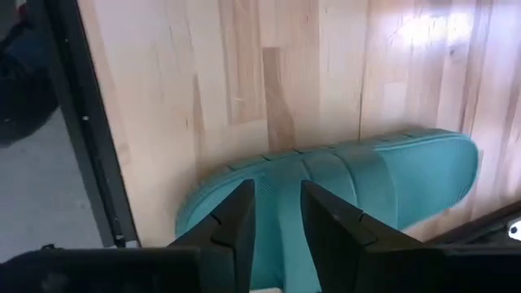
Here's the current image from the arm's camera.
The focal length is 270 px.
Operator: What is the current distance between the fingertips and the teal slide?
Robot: 162 mm
